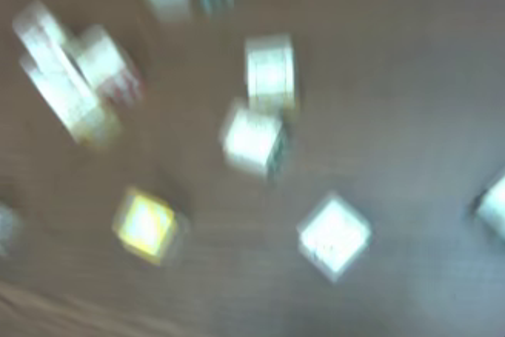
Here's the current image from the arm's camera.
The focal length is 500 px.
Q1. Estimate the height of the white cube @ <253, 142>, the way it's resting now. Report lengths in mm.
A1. 31

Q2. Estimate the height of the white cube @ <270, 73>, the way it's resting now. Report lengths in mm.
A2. 31

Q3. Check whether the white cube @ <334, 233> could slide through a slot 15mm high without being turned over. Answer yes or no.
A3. no

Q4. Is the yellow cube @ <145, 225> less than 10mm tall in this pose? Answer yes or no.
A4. no

